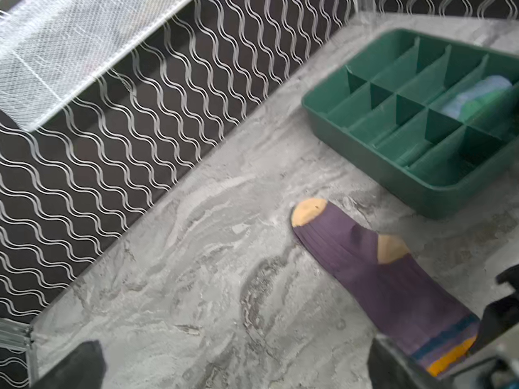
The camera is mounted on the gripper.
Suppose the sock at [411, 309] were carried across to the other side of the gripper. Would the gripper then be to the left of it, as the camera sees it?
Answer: no
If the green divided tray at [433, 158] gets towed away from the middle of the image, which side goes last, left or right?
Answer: left
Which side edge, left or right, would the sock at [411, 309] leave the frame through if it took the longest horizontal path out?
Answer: left
